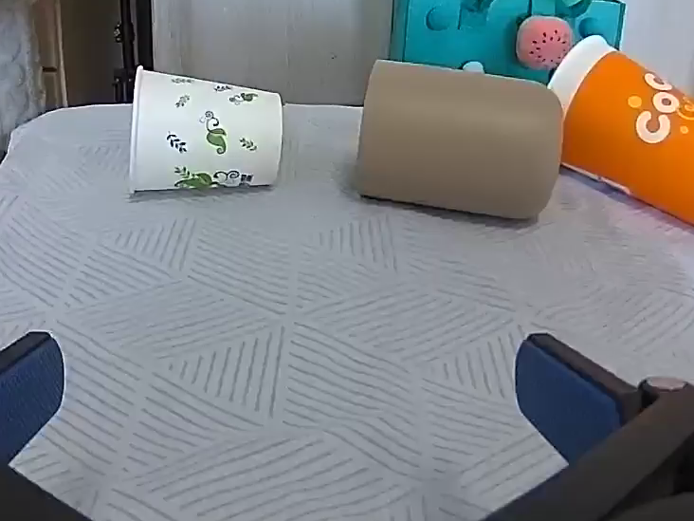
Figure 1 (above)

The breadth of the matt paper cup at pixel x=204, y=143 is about 82 millimeters.
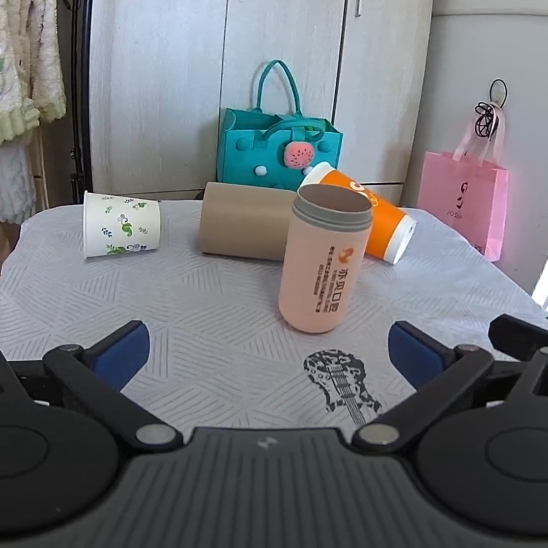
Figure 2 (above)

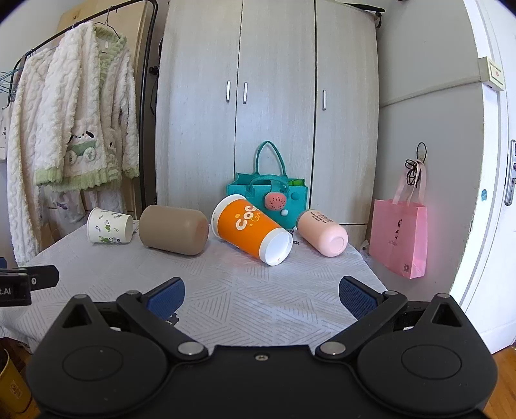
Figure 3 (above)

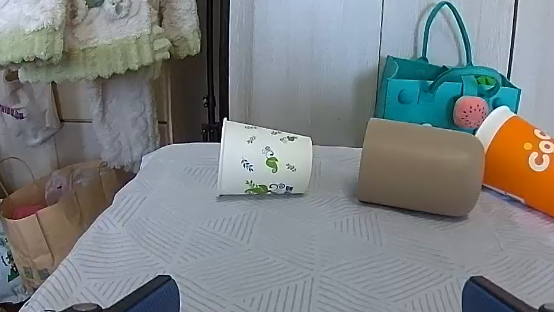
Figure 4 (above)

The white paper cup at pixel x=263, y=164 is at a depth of 375 millimeters.
